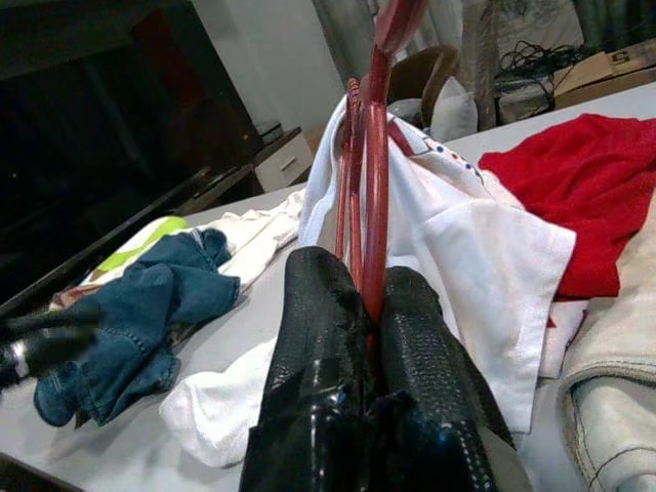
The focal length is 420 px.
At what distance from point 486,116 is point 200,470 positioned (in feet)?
4.31

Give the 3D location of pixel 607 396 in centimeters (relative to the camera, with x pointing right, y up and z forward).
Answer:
(13.5, -7.5, 20.0)

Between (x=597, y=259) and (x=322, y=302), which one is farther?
(x=597, y=259)

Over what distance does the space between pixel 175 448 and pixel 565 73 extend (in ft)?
4.79

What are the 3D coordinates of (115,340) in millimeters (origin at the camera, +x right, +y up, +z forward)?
(-241, -112, 467)

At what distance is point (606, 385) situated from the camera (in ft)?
0.67

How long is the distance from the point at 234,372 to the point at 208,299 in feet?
0.64

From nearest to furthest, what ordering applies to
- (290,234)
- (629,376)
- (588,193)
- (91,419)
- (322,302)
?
(322,302) → (629,376) → (588,193) → (91,419) → (290,234)

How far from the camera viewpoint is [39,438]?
1.565 ft

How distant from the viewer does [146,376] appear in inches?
18.23

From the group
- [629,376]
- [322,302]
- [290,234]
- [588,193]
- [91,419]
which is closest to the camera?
[322,302]

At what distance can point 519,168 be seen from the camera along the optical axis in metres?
0.53

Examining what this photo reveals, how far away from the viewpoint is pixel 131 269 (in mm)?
596

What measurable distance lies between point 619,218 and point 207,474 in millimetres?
375

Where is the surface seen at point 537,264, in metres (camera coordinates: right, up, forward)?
(0.129, -0.014, 0.254)

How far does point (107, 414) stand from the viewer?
0.44 meters

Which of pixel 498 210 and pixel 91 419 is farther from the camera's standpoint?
pixel 91 419

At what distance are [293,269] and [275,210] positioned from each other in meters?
0.71

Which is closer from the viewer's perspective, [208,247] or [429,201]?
[429,201]

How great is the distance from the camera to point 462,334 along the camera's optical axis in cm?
25.6

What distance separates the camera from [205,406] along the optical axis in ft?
1.15

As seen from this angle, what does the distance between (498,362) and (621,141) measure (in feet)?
1.01

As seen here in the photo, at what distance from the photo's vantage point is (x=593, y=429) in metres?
0.19
